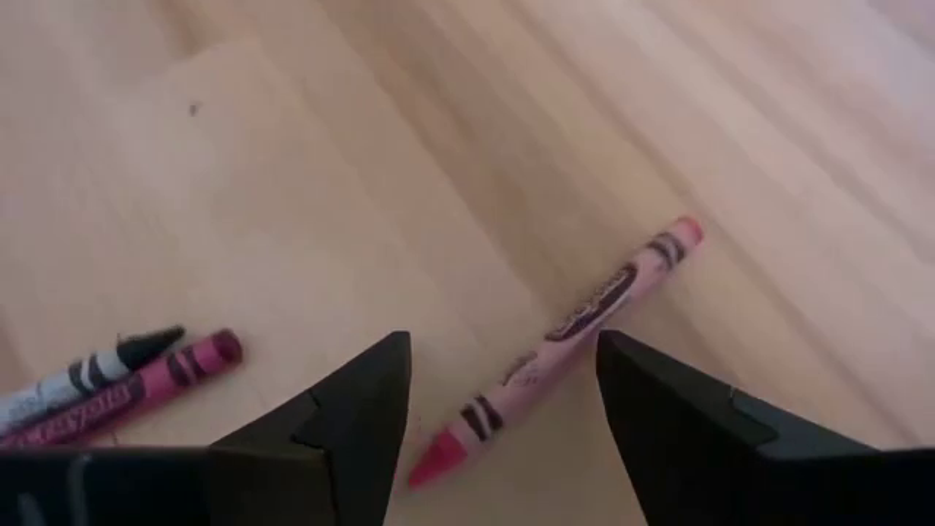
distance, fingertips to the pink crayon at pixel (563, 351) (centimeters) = 1.5
